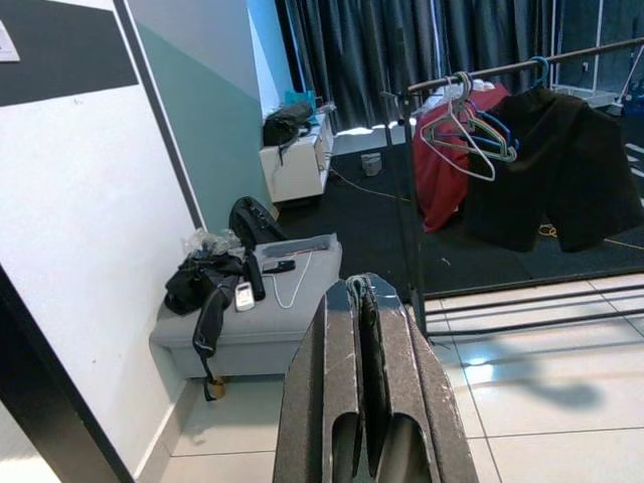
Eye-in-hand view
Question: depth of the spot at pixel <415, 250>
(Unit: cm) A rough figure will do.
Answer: I'd say 104 cm.

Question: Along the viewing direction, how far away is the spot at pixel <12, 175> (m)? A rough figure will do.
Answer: Estimated at 0.77 m.

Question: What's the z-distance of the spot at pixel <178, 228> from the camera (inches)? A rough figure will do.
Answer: Looks like 51 in.

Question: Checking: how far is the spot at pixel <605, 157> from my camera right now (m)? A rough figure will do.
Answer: Its depth is about 0.86 m.

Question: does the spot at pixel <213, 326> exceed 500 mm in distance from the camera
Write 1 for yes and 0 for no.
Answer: 1

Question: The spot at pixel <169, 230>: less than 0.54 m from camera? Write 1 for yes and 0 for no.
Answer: 0

